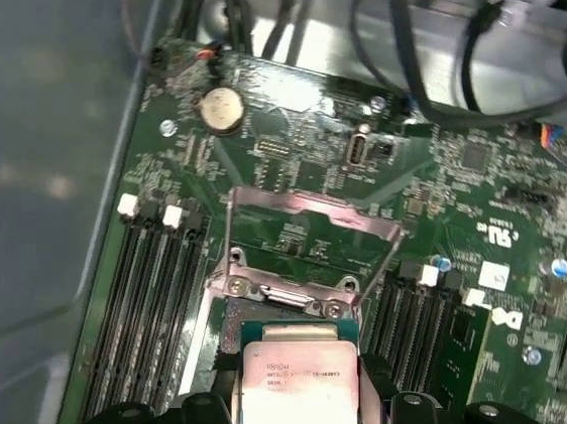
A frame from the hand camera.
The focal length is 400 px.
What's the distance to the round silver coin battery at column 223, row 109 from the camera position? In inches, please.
Roughly 7.4 inches.
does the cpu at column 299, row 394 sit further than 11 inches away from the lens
Nope.
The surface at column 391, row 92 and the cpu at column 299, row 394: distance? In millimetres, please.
Roughly 142 millimetres.
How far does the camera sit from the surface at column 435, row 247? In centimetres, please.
Roughly 19.2 centimetres.
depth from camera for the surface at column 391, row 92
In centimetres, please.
Roughly 19.5 centimetres.
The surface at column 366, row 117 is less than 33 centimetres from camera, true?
Yep.
